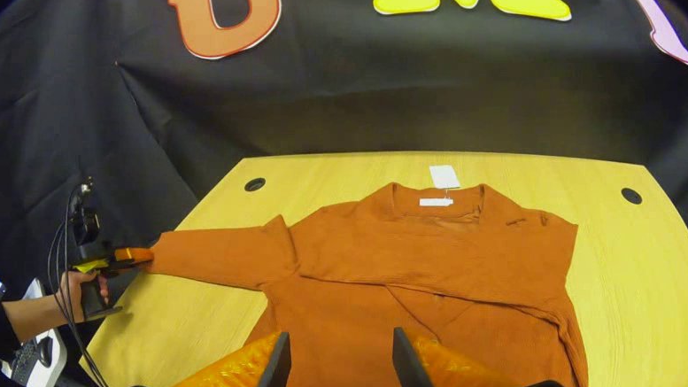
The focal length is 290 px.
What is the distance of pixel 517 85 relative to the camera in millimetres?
429

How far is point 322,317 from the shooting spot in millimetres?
327

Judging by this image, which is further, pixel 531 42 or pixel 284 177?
pixel 284 177

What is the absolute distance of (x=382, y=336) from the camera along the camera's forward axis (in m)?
0.290

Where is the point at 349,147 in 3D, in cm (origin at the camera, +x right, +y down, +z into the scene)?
(1.3, -12.7, 68.5)

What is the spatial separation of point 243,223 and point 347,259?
0.270m

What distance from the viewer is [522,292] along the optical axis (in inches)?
11.05

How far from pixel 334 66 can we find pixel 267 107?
20.3 cm

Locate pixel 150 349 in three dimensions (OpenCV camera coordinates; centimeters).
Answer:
(-32.7, 28.7, 32.6)

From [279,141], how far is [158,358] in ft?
2.025

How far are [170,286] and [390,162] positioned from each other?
55.3 cm

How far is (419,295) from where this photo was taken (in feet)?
1.082

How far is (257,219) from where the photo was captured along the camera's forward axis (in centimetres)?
56.7

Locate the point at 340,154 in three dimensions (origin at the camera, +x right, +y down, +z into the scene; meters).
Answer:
(-0.009, -0.112, 0.712)

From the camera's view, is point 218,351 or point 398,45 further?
point 398,45

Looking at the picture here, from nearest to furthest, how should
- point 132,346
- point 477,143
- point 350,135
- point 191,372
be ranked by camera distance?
point 191,372, point 132,346, point 477,143, point 350,135

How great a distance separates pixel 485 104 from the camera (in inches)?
19.26

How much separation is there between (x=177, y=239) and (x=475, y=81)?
0.714m

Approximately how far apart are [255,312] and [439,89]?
0.540 m

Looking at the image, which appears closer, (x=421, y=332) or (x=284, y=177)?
(x=421, y=332)

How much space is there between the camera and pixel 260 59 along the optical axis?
533 mm

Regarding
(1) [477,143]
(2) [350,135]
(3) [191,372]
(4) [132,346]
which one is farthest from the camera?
(2) [350,135]

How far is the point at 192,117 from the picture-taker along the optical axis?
69.0cm
